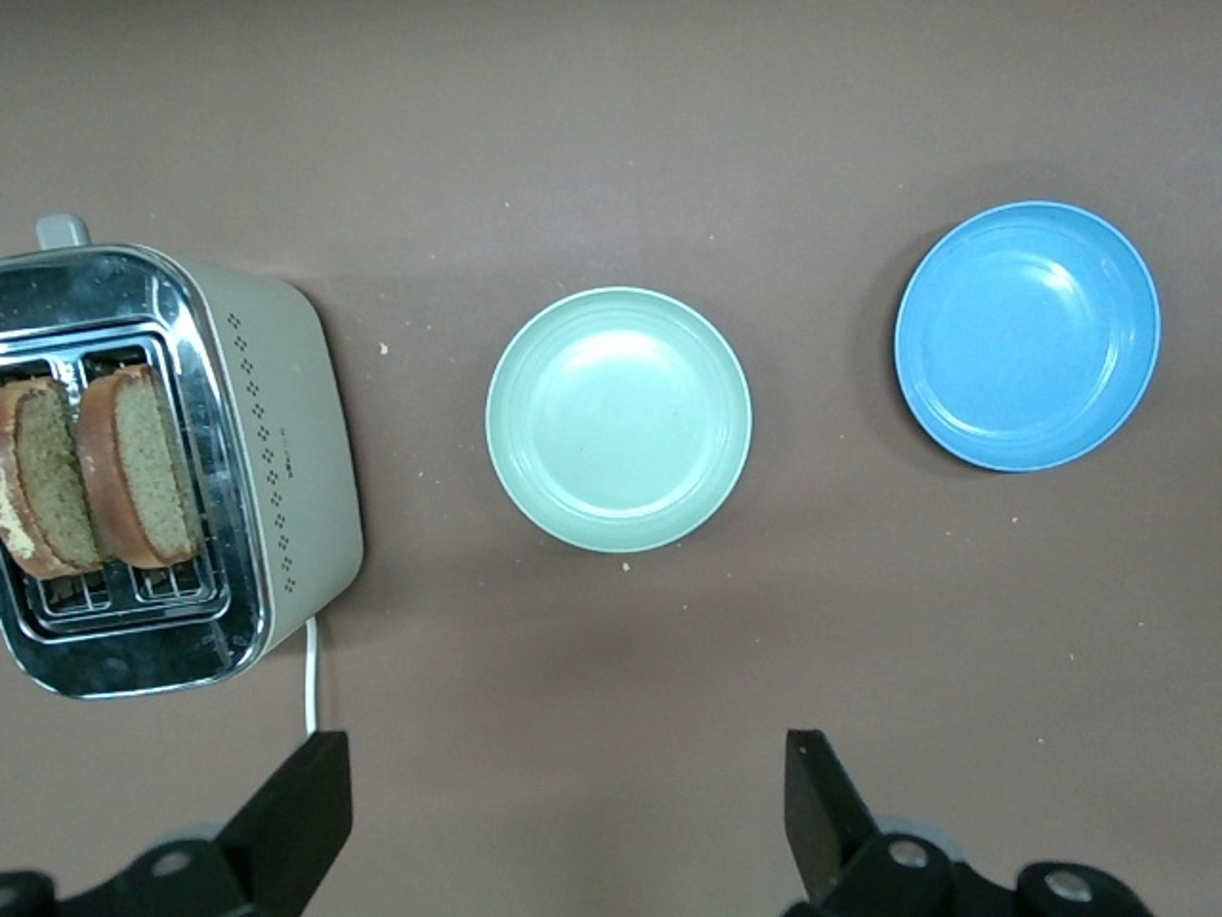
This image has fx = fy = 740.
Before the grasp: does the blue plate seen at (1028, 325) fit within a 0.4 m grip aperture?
Yes.
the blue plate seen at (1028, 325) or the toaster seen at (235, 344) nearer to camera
The toaster.
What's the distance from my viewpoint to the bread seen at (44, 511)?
Around 0.368 m.
